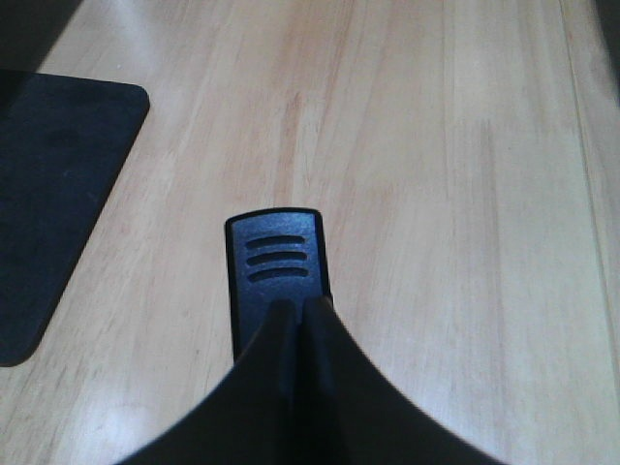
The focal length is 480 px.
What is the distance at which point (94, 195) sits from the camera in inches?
10.78

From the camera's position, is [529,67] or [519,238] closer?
[519,238]

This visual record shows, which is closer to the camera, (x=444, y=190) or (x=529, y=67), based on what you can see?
(x=444, y=190)

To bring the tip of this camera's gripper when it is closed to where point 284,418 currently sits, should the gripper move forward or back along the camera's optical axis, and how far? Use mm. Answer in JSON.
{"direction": "back", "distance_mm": 52}

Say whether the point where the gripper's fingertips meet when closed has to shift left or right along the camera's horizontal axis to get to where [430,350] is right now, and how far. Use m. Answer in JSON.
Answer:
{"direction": "right", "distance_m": 0.058}

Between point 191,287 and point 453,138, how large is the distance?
170mm

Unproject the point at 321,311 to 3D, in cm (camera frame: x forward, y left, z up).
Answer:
(10.6, -0.4, -2.3)

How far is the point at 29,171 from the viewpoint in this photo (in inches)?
11.25

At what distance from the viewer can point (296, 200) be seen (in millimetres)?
264

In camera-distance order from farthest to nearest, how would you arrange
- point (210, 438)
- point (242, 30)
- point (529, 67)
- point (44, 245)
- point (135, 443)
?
point (242, 30) → point (529, 67) → point (44, 245) → point (135, 443) → point (210, 438)

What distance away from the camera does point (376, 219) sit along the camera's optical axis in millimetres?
254

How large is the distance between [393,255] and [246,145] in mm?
111

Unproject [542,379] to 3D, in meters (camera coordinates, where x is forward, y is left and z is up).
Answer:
(0.206, -0.103, -0.073)

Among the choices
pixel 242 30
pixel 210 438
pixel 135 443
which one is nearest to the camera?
pixel 210 438

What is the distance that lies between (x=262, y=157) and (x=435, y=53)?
14.2 centimetres

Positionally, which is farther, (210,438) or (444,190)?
(444,190)

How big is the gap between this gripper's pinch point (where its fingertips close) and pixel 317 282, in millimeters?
28

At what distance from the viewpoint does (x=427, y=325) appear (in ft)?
0.726

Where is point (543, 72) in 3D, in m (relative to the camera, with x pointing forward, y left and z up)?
(0.308, -0.155, 0.087)

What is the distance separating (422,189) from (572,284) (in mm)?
84

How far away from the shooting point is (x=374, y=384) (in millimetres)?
79

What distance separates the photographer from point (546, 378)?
20.7 centimetres

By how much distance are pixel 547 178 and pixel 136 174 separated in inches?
9.11

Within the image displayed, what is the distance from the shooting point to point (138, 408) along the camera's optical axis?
0.705 ft

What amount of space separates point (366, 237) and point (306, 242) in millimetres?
105

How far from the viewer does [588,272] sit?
0.232 m

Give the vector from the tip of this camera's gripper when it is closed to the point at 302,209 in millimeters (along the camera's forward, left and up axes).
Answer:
(35, 0, 30)
